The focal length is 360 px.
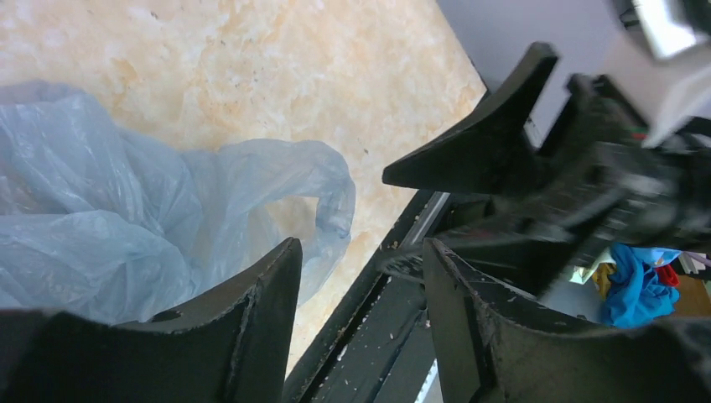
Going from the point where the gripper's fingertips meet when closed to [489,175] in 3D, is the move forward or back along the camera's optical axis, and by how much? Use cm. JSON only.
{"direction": "forward", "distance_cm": 8.9}

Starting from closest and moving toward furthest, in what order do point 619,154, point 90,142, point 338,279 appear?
point 619,154 → point 90,142 → point 338,279

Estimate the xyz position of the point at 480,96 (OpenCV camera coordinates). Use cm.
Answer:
(19.1, -16.8, 58.1)

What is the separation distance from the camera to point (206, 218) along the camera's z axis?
250 mm

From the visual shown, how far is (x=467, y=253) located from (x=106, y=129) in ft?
0.736

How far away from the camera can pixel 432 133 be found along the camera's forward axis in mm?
495

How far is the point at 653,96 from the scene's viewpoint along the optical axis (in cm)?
14.3

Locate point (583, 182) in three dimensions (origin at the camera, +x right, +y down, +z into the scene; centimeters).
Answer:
(8.2, -0.7, 13.3)

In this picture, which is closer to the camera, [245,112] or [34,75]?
[34,75]

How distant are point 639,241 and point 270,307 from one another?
181mm

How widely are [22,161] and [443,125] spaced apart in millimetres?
444

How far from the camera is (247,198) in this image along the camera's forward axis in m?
0.246

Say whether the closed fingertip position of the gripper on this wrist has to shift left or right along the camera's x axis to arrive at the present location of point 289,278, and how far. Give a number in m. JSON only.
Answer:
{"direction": "left", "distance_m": 0.025}

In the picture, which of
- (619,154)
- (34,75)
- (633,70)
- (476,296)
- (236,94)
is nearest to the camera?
(476,296)

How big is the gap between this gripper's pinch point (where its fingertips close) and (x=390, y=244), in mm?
280

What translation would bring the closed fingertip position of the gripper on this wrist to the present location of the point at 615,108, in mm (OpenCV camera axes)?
(108, -59, 3)

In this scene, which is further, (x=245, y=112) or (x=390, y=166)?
(x=245, y=112)

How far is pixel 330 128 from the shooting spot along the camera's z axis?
393 millimetres

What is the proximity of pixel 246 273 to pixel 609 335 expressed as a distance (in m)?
0.092

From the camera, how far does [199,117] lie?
1.019 feet

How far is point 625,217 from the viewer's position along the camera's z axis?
128 mm

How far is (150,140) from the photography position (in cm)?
24.2

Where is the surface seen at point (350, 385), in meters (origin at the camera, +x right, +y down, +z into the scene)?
(-0.011, 0.184, 0.361)

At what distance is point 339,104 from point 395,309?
23.8cm

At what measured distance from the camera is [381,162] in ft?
1.415

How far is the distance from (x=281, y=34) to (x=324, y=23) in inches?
2.41

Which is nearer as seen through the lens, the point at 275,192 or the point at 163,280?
the point at 163,280
